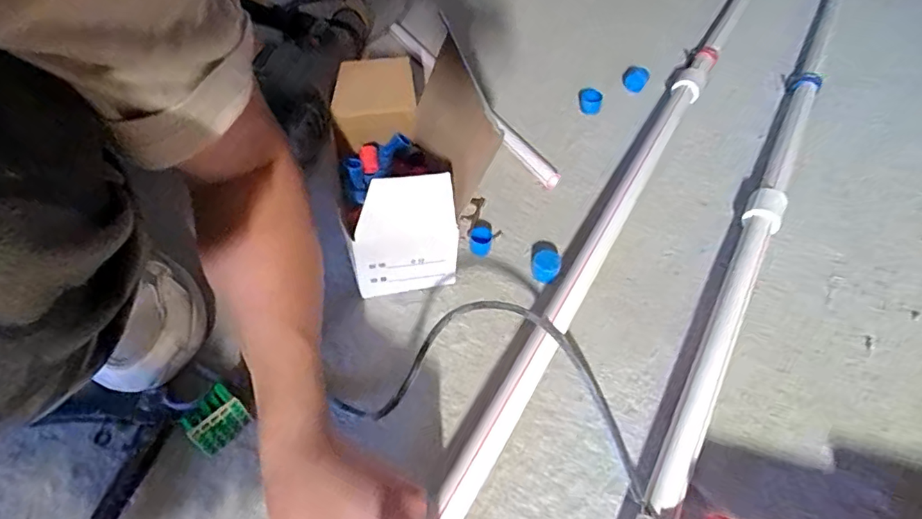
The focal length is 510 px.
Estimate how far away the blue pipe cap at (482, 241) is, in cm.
53.6
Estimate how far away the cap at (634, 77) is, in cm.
71.7
